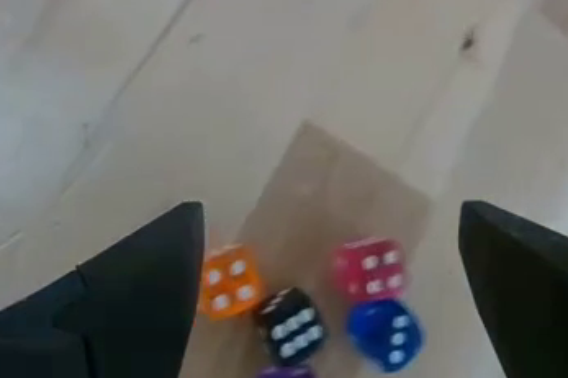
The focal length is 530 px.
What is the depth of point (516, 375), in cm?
8.8
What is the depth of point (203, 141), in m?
0.14
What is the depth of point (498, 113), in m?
0.16
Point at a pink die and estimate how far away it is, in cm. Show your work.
Pixel: (370, 257)
Opposite edges: (334, 274), (404, 265)
Apparent span = √((404 − 334)² + (274 − 265)²) = 71 px
Actual span ≈ 1.8 cm
Depth = focal length × actual span / apparent span = 530 × 1.8 / 71 = 13.4 cm
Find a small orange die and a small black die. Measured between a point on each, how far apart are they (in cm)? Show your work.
Small orange die: at (231, 282), depth ≈ 12.0 cm
Small black die: at (290, 321), depth ≈ 12.2 cm
Difference in the image plane ≈ 1.7 cm
Depth difference = 12.2 − 12.0 = 0.2 cm
Distance = √(difference in the image plane² + depth difference²) = √(1.7² + 0.2²) = 1.7 cm
